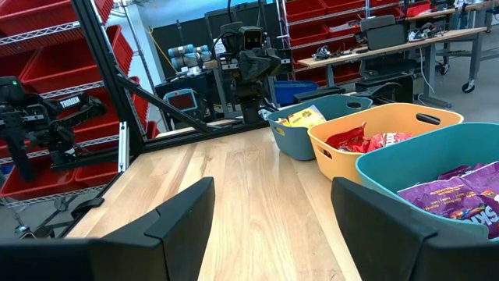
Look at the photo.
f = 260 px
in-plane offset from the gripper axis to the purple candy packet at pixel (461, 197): Right 19 centimetres; down 8 centimetres
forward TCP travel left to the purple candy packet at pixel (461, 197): 12 centimetres
